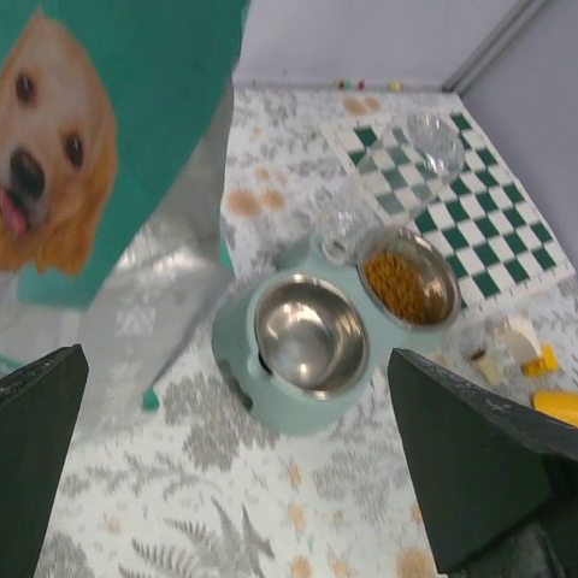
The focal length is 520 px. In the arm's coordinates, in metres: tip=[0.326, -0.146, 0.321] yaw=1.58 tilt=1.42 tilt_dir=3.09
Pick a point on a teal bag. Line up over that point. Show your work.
Teal bag: pixel (71, 90)
Going straight down, the gripper lands at: (95, 512)
Offset right in the image: about -0.061 m
Offset up in the image: about 0.102 m
Image right, in the arm's axes = (cos(yaw), sin(yaw)) = (cos(1.58), sin(1.58)) = (-0.009, 1.000)
Image up, in the arm's axes = (-sin(yaw), cos(yaw)) = (-1.000, -0.009)
Move = offset right * image right + offset up * image up = -0.061 * (-0.009, 1.000) + 0.102 * (-1.000, -0.009) = (-0.101, -0.062) m
Target = tip + move = (0.326, -0.146) + (-0.101, -0.062) = (0.225, -0.208) m
Length of the move = sqrt((-0.101)^2 + (-0.062)^2) = 0.119 m
Lined up to begin with (within 0.02 m)? 0.119 >= 0.02, so no
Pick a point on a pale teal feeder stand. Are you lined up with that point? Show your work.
Pale teal feeder stand: pixel (305, 330)
Going straight down, the gripper lands at: (95, 512)
Offset right in the image: about 0.180 m
Offset up in the image: about 0.177 m
Image right, in the arm's axes = (cos(yaw), sin(yaw)) = (cos(1.58), sin(1.58)) = (-0.009, 1.000)
Image up, in the arm's axes = (-sin(yaw), cos(yaw)) = (-1.000, -0.009)
Move = offset right * image right + offset up * image up = 0.180 * (-0.009, 1.000) + 0.177 * (-1.000, -0.009) = (-0.179, 0.178) m
Target = tip + move = (0.326, -0.146) + (-0.179, 0.178) = (0.147, 0.032) m
Length of the move = sqrt((-0.179)^2 + 0.178^2) = 0.252 m
Lined up (within 0.02 m)? 0.252 >= 0.02, so no
